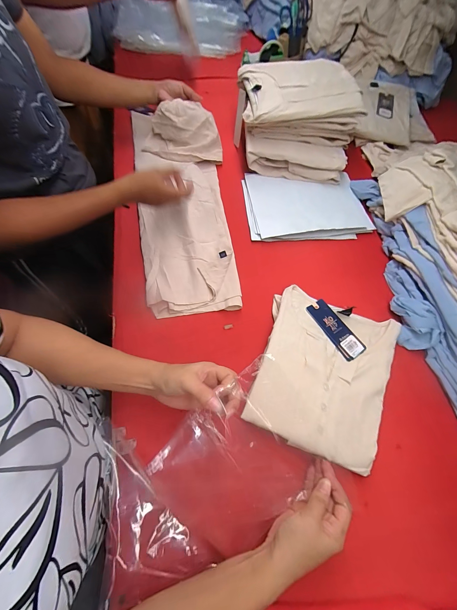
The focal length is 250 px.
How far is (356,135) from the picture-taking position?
0.709 metres

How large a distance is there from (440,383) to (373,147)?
654mm

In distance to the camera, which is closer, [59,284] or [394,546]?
[394,546]

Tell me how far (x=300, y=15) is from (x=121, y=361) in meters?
1.130

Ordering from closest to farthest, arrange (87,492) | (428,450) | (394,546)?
(87,492) < (394,546) < (428,450)

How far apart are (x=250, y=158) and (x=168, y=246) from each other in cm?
30.6

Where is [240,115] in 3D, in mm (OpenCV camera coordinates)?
(32, -508, 663)

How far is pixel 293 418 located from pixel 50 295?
57.4 centimetres

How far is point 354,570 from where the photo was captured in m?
0.329

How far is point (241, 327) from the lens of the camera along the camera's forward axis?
476 millimetres

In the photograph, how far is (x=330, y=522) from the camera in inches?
11.95

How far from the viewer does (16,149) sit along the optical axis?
38.8 centimetres

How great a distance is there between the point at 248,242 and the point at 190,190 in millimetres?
164

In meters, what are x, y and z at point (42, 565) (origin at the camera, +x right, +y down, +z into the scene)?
(-0.137, 0.193, 0.183)

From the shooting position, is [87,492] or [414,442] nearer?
[87,492]

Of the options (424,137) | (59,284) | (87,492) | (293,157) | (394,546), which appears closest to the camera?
(87,492)

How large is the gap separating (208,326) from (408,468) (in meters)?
0.396

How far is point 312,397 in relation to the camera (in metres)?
0.387

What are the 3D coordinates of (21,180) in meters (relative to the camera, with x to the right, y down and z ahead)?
(-0.346, -0.208, 0.413)

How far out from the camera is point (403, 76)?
2.620ft

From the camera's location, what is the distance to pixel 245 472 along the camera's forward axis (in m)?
0.304

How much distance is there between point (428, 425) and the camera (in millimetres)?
423

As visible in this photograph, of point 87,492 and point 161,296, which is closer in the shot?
point 87,492
